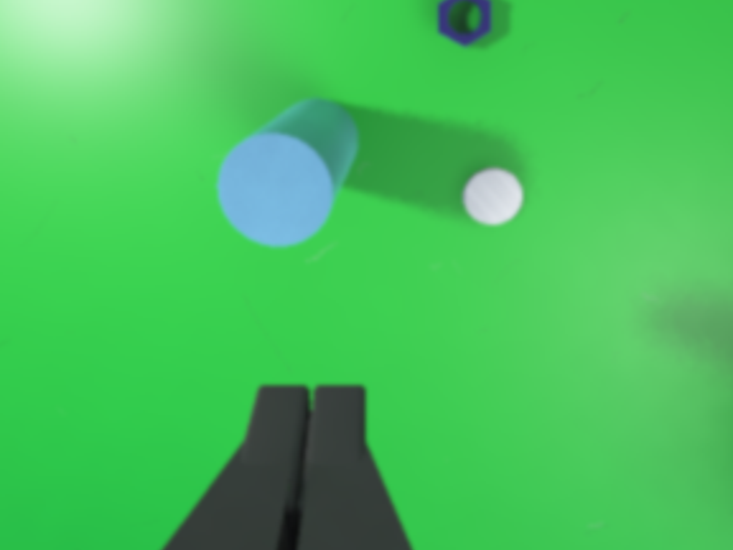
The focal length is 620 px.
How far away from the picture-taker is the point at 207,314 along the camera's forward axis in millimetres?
244

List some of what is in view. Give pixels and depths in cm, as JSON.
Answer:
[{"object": "coin", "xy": [492, 194], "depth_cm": 21.3}, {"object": "nut", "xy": [482, 21], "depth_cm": 18.4}, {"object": "cylinder", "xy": [288, 171], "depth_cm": 14.9}]

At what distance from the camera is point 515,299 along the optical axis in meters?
0.230

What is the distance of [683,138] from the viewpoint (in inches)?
7.96

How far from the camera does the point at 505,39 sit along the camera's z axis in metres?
0.194

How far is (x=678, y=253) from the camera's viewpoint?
218mm

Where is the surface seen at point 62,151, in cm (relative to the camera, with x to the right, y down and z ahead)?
(-11.2, -4.6, 22.2)

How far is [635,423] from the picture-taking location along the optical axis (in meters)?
0.247

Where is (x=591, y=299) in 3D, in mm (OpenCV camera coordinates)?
(81, 8, 228)

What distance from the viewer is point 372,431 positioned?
0.258 metres

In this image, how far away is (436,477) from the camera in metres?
0.265
